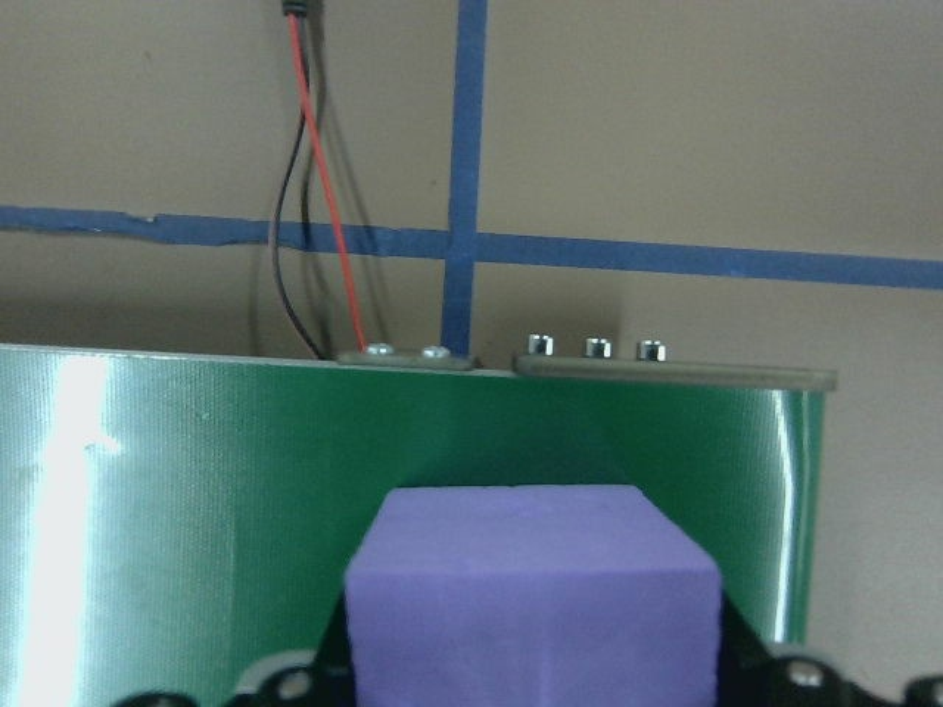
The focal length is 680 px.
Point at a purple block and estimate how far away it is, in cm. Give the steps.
Pixel: (495, 595)
Endpoints: (346, 596), (719, 596)
Apparent size = 719 - 346 = 373 px
True size ≈ 7.0 cm
Depth = focal length × true size / apparent size = 680 × 7.0 / 373 = 12.8 cm
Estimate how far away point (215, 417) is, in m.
0.170
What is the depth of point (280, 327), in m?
0.238
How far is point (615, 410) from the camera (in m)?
0.170
